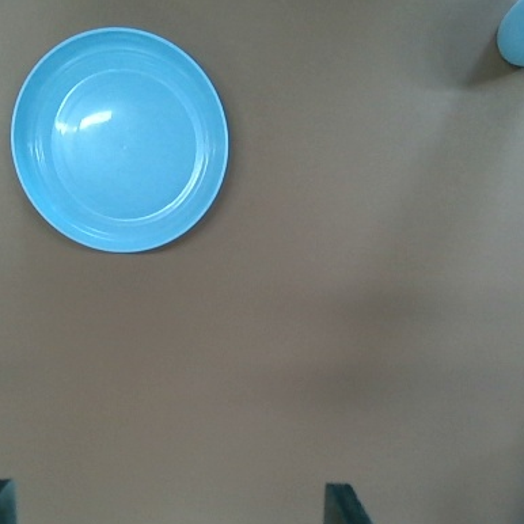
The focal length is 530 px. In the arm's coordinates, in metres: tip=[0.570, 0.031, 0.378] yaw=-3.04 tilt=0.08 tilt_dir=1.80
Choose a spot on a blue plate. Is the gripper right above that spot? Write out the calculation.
Blue plate: at (118, 140)
Where the gripper would land: (191, 290)
Error right in the image ≈ -0.066 m
Error up in the image ≈ 0.147 m
Image right, in the arm's axes = (cos(yaw), sin(yaw)) = (cos(-3.04), sin(-3.04)) = (-0.995, -0.101)
Image up, in the arm's axes = (-sin(yaw), cos(yaw)) = (0.101, -0.995)
Move = error right * image right + error up * image up = -0.066 * (-0.995, -0.101) + 0.147 * (0.101, -0.995) = (0.081, -0.140) m
New position = tip + move = (0.570, 0.031) + (0.081, -0.140) = (0.651, -0.109) m
Length of the move = sqrt(0.081^2 + (-0.140)^2) = 0.162 m
Lined up (within 0.02 m)? 0.162 >= 0.02, so no
